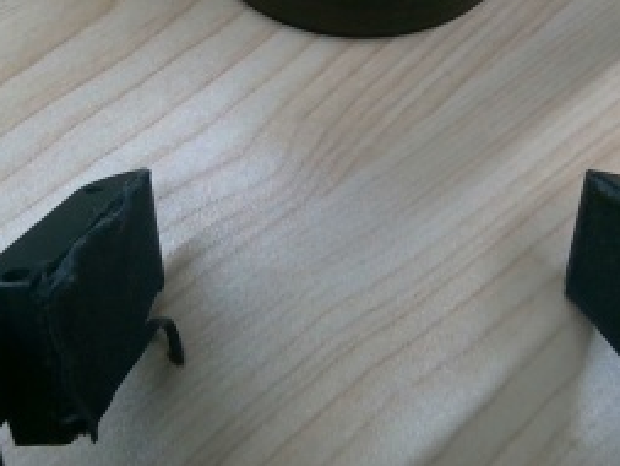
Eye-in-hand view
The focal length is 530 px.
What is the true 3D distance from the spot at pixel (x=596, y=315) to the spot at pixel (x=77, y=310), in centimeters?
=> 7.9 cm.
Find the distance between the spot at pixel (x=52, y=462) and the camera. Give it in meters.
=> 0.090 m.
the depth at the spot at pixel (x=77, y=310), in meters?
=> 0.068 m.
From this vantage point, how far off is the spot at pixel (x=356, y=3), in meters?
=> 0.113 m.
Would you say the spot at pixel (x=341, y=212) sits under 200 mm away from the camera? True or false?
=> True.
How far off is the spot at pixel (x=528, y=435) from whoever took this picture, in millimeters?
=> 90 mm.
